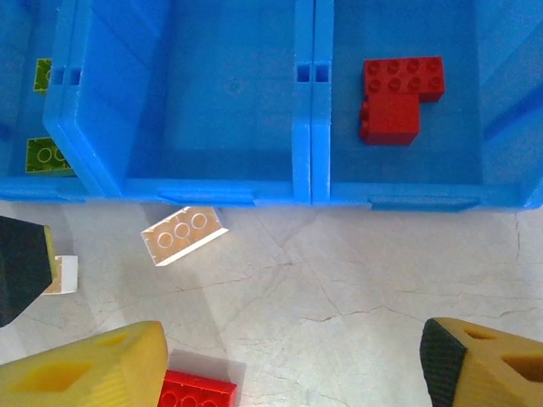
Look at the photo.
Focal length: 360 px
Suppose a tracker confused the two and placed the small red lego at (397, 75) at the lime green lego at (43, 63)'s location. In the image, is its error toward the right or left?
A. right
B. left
B
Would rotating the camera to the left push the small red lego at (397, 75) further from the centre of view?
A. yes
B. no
A
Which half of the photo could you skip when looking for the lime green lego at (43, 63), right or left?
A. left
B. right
B
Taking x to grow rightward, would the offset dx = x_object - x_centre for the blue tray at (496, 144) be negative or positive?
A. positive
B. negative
A
